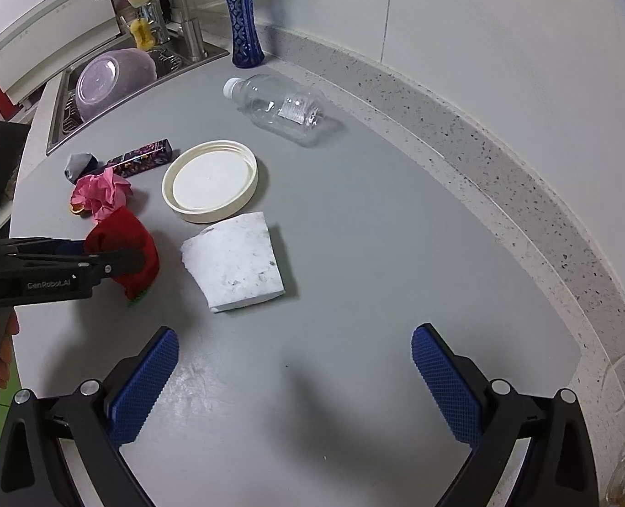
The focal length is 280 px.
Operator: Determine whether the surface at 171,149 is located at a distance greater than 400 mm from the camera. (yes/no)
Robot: No.
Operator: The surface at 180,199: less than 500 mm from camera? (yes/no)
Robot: Yes.
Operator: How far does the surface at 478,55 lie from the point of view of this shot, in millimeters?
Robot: 177 mm.
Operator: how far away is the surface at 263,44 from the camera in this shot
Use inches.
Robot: 15.7 in.
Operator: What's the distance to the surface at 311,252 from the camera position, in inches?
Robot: 9.0 in.
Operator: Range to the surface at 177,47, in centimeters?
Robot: 48.7 cm.
